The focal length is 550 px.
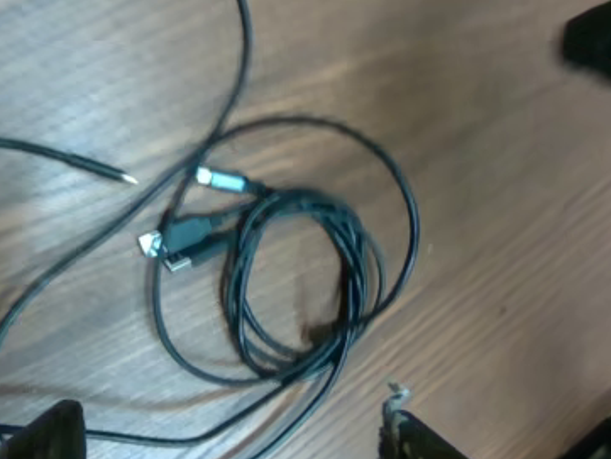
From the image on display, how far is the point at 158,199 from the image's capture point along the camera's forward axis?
301 millimetres

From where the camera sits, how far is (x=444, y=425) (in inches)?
16.55

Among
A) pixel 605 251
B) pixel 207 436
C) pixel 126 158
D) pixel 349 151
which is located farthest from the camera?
pixel 605 251

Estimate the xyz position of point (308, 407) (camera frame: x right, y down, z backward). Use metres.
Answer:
(0.001, 0.115, -0.355)

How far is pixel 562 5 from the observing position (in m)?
0.446

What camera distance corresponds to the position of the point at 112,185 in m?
0.288

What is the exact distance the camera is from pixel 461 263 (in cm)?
41.5

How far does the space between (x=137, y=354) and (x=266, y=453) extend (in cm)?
10.9

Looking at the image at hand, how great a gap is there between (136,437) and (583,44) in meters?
0.283

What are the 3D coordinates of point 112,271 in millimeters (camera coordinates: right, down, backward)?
(-106, 23, -291)

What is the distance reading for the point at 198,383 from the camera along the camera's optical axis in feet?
1.053

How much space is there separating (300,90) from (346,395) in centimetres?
20.2

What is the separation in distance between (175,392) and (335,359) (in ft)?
0.355

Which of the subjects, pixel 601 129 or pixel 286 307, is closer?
pixel 286 307

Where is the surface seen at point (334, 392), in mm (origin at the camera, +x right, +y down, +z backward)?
(18, 108, -369)

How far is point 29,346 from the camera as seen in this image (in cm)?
27.2

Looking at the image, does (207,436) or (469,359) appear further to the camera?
(469,359)

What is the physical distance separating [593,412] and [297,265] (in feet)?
1.076

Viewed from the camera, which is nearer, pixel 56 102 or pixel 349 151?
pixel 56 102

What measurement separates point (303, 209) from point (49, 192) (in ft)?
0.489

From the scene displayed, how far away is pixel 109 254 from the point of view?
290mm

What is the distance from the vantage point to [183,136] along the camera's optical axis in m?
0.306

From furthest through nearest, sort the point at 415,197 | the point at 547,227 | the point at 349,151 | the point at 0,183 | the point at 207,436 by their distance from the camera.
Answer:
the point at 547,227
the point at 415,197
the point at 349,151
the point at 207,436
the point at 0,183
